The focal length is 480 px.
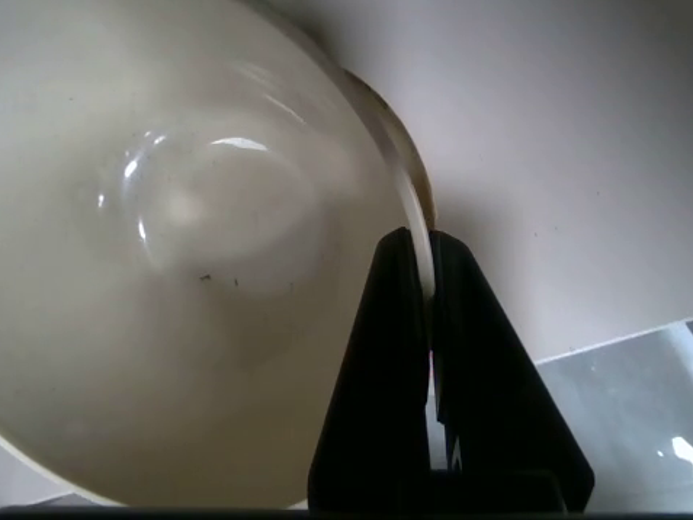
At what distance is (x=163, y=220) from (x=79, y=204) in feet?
0.091

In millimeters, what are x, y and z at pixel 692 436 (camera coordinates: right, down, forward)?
(380, 195, 492)

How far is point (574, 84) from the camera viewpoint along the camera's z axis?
165 millimetres

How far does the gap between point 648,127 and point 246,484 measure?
0.592 ft

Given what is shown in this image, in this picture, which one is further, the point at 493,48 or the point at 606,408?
the point at 606,408

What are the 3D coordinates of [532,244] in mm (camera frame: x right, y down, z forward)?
(68, -6, 170)

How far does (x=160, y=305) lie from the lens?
0.614 feet

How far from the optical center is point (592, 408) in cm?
53.1

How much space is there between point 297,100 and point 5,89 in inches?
3.31

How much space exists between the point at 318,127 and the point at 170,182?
62 mm

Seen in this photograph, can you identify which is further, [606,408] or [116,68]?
[606,408]

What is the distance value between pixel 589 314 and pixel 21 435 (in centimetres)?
18.9

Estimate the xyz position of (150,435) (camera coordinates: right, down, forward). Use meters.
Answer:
(-0.067, 0.060, 0.169)

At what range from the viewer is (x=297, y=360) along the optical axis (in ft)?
0.582

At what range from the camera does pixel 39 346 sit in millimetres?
167

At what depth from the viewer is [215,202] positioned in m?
0.182

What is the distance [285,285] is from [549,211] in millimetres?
101

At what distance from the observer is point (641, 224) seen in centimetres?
15.6

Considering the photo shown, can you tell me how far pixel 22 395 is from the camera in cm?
16.0

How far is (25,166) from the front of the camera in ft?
0.535

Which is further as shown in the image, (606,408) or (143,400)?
(606,408)
